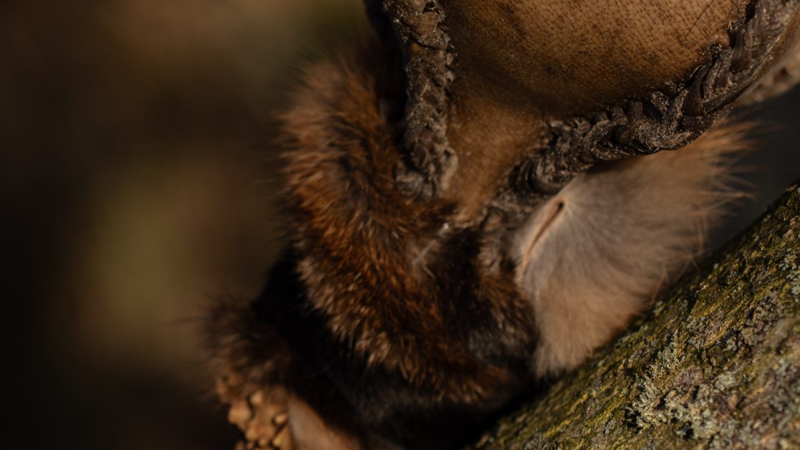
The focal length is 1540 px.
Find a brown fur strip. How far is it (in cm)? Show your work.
Pixel: (371, 279)
Edges: (296, 102), (425, 415)
Apparent size = √((425 - 296)² + (415 - 102)²) = 339 px
Physical size ≈ 5.9 cm
Depth = focal length · physical size / apparent size = 1540 · 5.9 / 339 = 26.8 cm
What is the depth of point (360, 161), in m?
0.268
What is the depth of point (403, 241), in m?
0.266
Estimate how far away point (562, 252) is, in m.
0.271
